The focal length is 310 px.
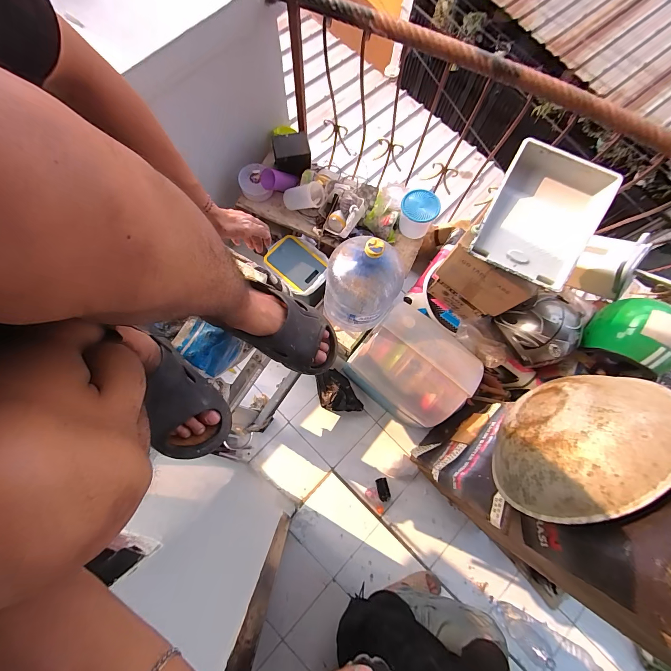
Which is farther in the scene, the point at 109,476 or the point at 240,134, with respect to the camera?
the point at 240,134

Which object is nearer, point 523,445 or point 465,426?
point 523,445

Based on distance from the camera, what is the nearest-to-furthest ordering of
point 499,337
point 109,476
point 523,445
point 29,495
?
point 29,495 → point 109,476 → point 523,445 → point 499,337

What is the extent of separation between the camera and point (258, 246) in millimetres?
649

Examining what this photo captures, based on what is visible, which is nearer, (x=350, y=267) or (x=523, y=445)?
(x=523, y=445)

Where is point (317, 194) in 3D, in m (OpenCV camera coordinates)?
(-0.069, -0.554, 1.219)

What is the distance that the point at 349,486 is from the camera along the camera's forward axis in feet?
4.687

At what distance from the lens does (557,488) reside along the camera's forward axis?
0.510 m

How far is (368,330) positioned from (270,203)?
2.186 ft

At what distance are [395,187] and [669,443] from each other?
116.9 centimetres

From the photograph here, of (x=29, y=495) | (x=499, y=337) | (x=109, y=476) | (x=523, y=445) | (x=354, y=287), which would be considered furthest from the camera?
(x=499, y=337)

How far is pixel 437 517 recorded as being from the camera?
147.2 centimetres

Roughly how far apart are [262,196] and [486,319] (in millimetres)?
1020

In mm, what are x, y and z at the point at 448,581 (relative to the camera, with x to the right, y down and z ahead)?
(496, 1079, 1363)

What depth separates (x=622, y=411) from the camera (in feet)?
1.617

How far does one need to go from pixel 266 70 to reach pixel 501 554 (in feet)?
7.208

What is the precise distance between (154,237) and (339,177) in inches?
53.77

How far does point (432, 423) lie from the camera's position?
1214 millimetres

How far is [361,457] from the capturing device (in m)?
1.457

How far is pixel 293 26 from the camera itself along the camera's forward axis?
0.921 meters

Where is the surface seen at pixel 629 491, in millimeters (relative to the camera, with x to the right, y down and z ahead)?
(423, 224, 446)

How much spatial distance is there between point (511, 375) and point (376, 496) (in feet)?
2.592

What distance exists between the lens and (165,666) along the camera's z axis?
233mm
